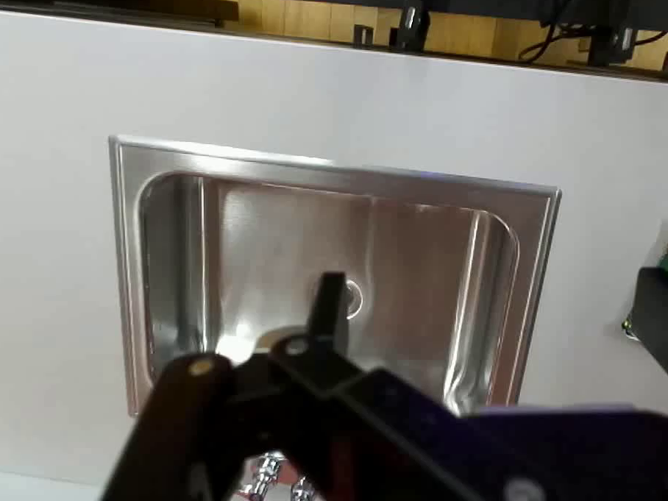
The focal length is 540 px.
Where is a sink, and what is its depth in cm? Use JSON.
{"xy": [327, 177], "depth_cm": 56.9}
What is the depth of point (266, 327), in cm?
73.9
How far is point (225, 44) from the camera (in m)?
0.54
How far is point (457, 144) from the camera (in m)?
0.55
